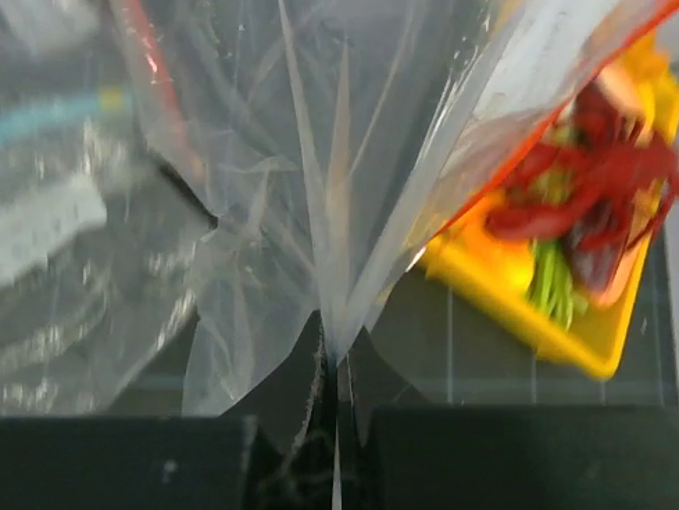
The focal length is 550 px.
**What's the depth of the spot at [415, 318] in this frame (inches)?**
18.3 inches.

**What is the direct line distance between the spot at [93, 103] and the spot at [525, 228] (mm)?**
327 millimeters.

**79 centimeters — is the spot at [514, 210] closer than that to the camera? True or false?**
True.

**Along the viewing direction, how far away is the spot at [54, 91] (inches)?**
9.7 inches.

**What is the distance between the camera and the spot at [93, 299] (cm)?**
34.7 centimeters.

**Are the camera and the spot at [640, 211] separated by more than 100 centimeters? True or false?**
False.

